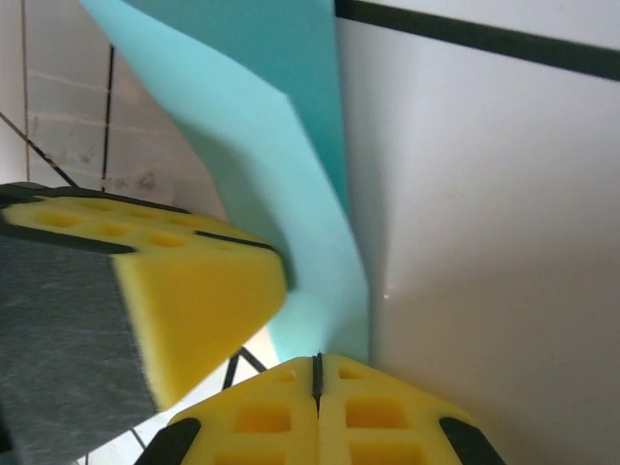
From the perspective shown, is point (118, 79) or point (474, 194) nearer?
point (474, 194)

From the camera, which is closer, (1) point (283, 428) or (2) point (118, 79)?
(1) point (283, 428)

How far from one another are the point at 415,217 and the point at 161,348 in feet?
0.189

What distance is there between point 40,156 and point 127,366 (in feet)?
0.646

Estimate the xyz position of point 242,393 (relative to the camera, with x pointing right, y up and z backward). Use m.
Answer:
(-0.013, -0.030, -0.072)

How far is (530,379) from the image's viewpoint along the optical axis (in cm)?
7.0

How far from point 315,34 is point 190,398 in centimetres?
13.7

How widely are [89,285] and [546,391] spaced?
0.284 ft

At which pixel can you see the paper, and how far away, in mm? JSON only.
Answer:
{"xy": [292, 185], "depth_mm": 91}

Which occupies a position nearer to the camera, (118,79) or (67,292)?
(67,292)

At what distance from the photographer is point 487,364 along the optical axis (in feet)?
0.244

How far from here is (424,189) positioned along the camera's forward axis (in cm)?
7.7

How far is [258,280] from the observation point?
0.090m

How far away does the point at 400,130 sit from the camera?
78 mm

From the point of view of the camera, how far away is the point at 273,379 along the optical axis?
0.255 feet

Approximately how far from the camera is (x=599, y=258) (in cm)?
6.1

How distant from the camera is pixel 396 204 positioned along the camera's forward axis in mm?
81

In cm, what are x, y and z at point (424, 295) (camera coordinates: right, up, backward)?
(2.4, -1.2, -8.1)
